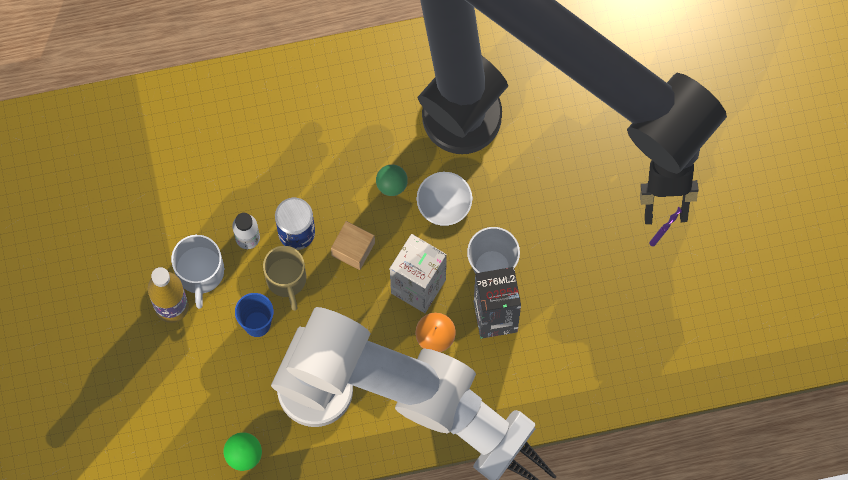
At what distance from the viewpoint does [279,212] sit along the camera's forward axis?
206.52 inches

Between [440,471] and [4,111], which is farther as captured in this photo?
[440,471]

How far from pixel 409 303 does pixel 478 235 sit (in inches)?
7.25

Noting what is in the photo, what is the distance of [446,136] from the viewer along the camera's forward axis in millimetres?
5369

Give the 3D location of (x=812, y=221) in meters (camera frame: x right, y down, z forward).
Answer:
(0.693, -0.033, 5.366)

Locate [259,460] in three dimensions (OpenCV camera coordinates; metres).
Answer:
(-0.286, 0.383, 5.230)

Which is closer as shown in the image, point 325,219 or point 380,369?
point 380,369

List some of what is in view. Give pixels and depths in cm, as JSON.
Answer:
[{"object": "block", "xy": [353, 245], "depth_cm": 529.8}, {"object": "mug", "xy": [198, 265], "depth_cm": 534.4}]

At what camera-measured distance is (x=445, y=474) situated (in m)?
6.017

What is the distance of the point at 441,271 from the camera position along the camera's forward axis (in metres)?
5.219

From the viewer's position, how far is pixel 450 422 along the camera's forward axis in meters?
5.038

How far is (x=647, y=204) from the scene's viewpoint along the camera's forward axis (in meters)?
4.957

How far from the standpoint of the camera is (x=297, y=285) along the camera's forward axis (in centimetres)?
528.3

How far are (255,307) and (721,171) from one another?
86.9 centimetres

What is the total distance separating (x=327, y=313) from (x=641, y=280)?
72.3 cm

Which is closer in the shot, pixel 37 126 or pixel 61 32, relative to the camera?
pixel 37 126

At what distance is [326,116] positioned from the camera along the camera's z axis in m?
5.415

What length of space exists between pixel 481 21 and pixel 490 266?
0.459 metres
